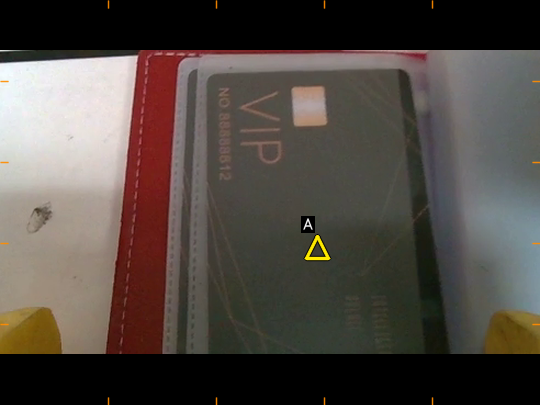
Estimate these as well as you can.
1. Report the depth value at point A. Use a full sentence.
In camera coordinates, point A has a depth of 100 millimeters.
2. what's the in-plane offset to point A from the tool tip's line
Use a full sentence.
Aligning the claw with point A in the gripper frame takes 10 millimeters to the right and 13 millimeters up.
